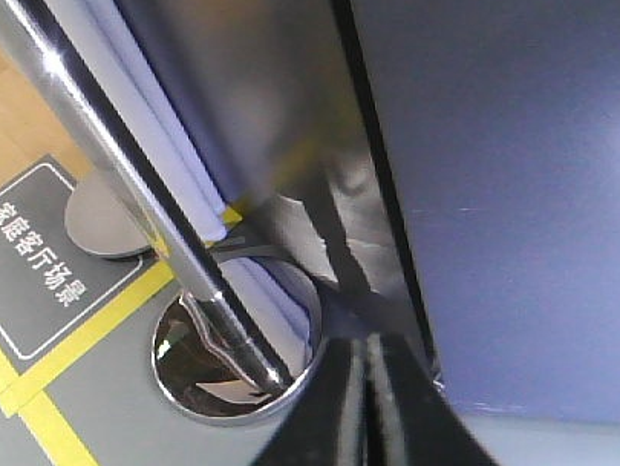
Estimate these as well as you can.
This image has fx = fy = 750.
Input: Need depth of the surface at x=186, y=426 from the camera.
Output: 130.4 cm
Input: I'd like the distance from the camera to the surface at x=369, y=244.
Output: 94.0 cm
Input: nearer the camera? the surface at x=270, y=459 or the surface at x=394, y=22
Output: the surface at x=270, y=459
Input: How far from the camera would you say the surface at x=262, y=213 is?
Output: 130.7 cm
